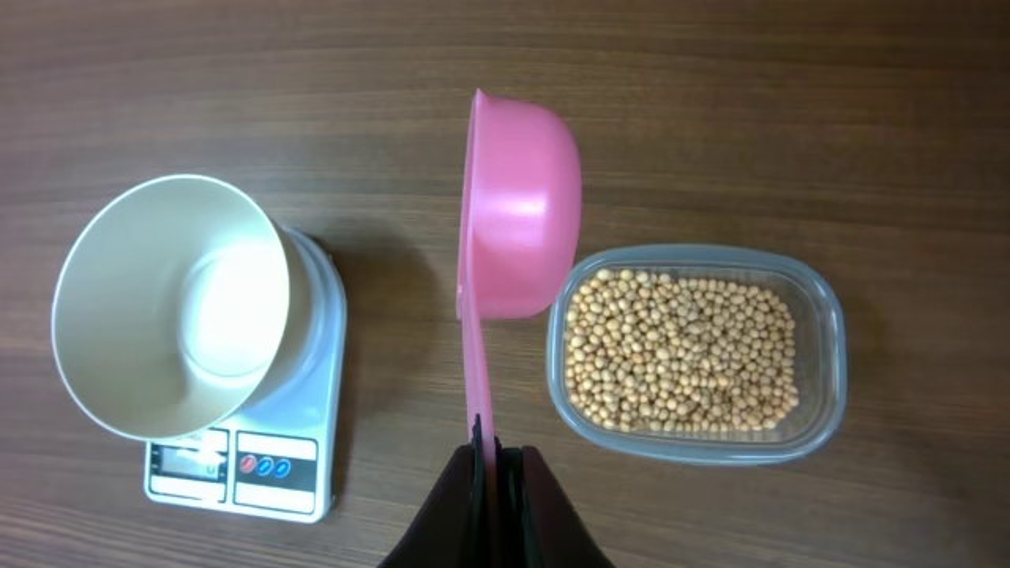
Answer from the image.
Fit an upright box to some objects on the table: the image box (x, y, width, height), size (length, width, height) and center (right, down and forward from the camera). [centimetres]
clear plastic container: [548, 245, 299, 220]; [15.9, 12.1, 7.3]; [11.0, 4.3, 32.2] cm

